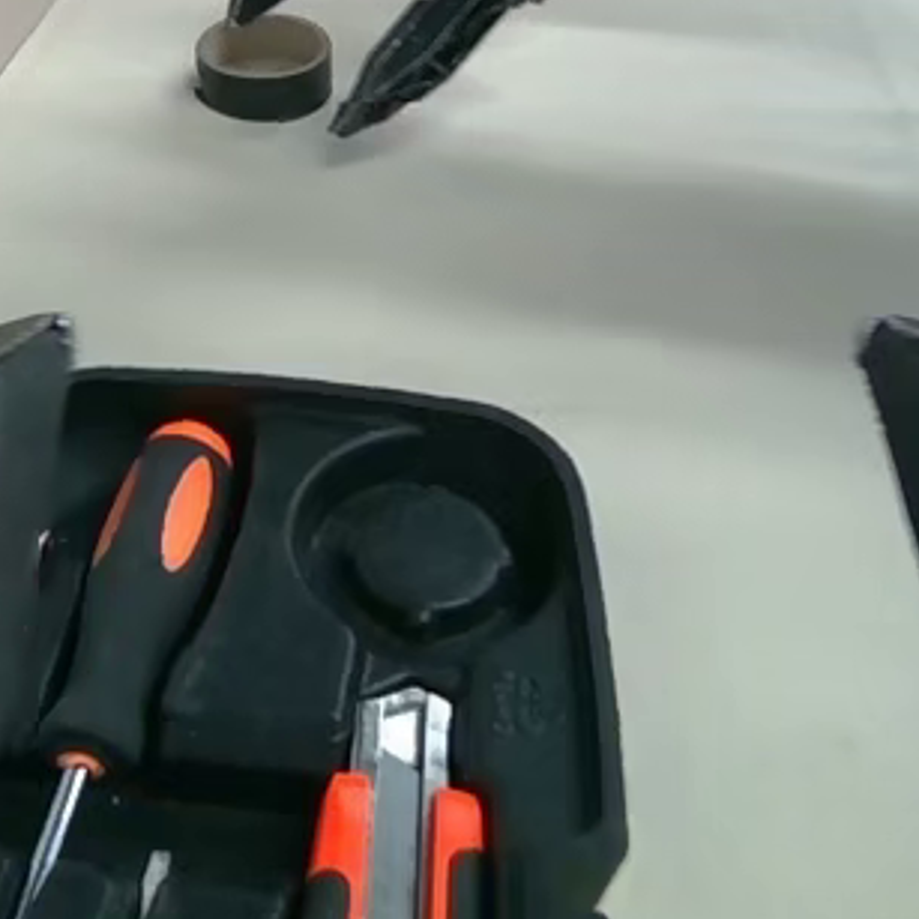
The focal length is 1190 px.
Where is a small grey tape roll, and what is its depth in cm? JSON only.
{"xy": [264, 67], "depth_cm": 42.5}
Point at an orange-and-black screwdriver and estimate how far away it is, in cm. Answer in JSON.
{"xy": [157, 543], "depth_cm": 24.1}
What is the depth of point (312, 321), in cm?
32.9
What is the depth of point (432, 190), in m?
0.379
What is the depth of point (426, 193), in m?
0.377
